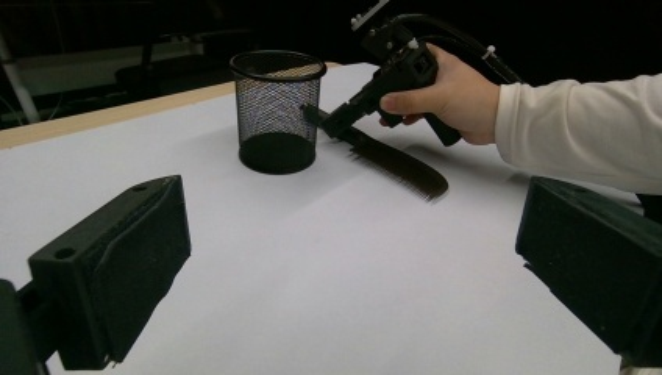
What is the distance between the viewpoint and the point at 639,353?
6.3 centimetres

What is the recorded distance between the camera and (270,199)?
1.014 ft

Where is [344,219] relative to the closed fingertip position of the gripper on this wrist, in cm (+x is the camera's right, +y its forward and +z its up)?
(0.2, 18.2, -2.2)

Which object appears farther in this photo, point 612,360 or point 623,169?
point 623,169

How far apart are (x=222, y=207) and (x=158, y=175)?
82 mm

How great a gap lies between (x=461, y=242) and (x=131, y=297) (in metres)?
0.265

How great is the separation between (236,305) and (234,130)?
0.253 meters

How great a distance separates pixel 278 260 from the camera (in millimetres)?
250

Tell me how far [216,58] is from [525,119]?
4.342 ft

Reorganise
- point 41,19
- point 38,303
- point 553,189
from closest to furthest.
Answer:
point 38,303 → point 553,189 → point 41,19

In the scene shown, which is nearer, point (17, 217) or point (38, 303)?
point (38, 303)

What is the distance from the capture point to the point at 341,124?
0.382m

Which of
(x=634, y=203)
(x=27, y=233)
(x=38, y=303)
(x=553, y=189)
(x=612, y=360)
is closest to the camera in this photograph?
(x=38, y=303)

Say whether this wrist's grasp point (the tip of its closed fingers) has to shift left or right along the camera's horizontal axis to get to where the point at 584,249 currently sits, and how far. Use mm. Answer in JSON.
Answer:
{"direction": "right", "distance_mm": 44}

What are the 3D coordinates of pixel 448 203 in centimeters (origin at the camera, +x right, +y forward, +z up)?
(11.6, 32.8, -1.7)

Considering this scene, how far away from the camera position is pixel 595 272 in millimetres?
70

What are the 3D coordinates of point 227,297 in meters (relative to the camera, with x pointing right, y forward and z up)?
(-0.066, 0.220, -0.072)

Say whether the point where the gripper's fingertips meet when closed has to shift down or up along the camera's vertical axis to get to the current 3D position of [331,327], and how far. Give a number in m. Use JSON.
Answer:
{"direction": "down", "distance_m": 0.080}

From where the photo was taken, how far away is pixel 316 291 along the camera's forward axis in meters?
0.230

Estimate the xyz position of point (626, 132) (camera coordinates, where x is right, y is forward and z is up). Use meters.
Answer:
(0.251, 0.282, 0.046)

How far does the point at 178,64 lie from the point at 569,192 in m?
1.418

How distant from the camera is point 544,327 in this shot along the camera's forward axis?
0.222 m

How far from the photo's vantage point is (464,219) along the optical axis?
0.310 meters

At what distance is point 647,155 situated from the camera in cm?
28.1

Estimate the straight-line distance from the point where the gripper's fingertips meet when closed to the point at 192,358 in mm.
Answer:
143

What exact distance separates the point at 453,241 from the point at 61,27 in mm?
1821

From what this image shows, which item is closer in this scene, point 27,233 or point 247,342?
point 247,342
